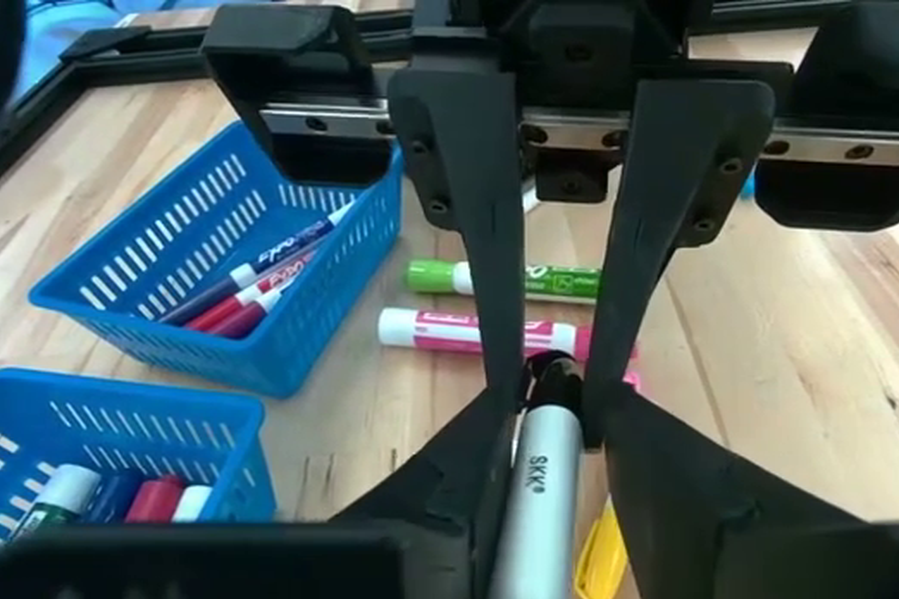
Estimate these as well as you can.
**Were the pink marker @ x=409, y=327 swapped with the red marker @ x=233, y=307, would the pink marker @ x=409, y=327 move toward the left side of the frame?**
yes

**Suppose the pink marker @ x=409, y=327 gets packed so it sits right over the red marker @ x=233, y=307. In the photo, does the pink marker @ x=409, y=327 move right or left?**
left

